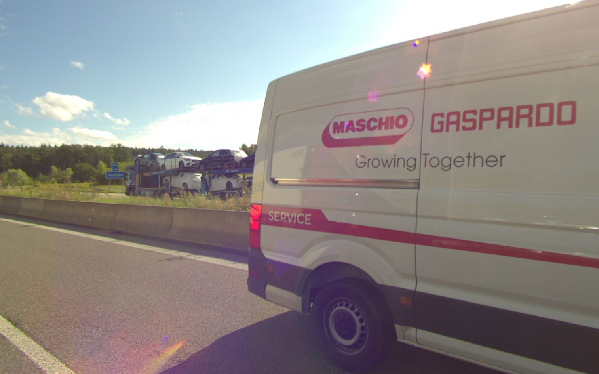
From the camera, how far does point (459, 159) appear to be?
2.68m

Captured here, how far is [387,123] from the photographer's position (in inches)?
120

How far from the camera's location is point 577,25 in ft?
7.60

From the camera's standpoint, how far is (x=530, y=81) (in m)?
2.44

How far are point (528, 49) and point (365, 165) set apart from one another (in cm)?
129

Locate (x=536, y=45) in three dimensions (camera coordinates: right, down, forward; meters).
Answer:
(1.44, -0.84, 2.44)

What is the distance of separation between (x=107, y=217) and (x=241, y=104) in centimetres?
1153

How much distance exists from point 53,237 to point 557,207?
1296 cm

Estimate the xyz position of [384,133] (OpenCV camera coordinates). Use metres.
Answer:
(0.64, -0.40, 3.04)

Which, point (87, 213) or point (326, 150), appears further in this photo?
point (87, 213)

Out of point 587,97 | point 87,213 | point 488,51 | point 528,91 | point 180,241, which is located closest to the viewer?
point 587,97

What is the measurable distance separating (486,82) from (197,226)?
875 cm

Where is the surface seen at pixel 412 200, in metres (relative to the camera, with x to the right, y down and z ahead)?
(0.79, 0.09, 2.83)

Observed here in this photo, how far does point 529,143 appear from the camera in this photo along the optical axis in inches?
94.9

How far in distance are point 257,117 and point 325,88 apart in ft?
2.80

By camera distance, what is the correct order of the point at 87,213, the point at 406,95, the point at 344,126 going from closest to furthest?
the point at 406,95 < the point at 344,126 < the point at 87,213

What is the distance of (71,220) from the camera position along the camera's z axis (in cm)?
1554

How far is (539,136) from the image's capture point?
7.85ft

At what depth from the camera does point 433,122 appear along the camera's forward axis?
2.83 meters

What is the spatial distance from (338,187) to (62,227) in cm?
1483

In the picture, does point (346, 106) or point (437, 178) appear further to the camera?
point (346, 106)

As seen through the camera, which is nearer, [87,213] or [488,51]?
[488,51]

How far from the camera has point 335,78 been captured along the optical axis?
11.2 ft
